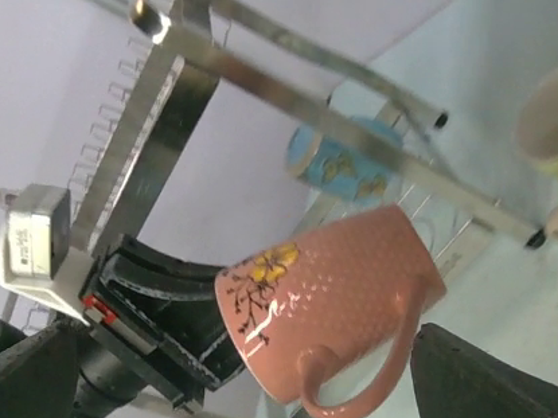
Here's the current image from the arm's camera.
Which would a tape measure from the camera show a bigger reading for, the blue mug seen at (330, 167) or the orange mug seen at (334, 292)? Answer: The blue mug.
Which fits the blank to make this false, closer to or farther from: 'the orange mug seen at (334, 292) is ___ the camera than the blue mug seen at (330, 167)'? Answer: Farther from.
